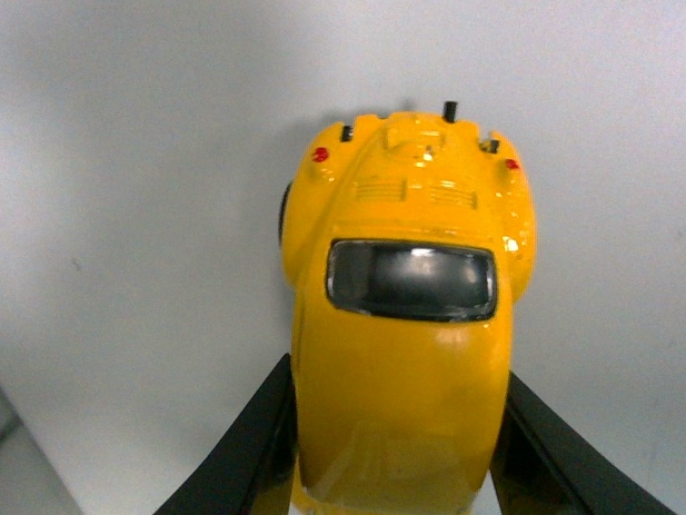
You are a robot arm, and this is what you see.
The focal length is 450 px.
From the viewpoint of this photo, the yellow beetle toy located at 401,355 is 6.7 centimeters away.
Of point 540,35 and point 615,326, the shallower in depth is point 540,35.
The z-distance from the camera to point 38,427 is 16.6 centimeters.
